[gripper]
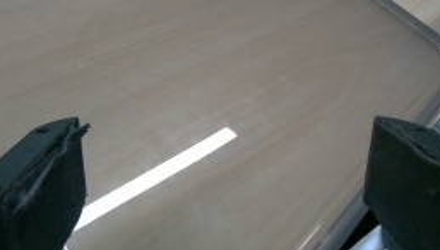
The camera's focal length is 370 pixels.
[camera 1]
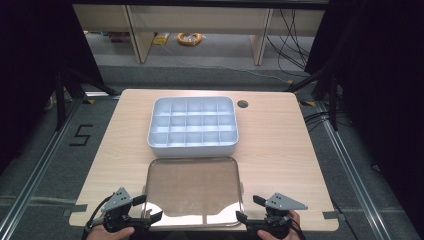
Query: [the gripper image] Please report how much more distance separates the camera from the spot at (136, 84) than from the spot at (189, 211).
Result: 1.1 inches
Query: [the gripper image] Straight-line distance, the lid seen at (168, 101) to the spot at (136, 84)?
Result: 0.7 inches
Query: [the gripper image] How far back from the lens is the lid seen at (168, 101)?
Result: 7.4 inches
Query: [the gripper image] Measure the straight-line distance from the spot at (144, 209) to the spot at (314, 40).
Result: 6.8 inches
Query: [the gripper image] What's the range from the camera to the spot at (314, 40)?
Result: 10.2 inches
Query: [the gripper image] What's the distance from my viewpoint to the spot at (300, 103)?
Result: 8.6 inches
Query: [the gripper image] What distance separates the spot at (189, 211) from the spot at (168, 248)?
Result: 0.7 inches
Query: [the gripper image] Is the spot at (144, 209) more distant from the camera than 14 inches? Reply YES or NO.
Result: NO
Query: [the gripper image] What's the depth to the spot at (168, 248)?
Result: 5.8 inches
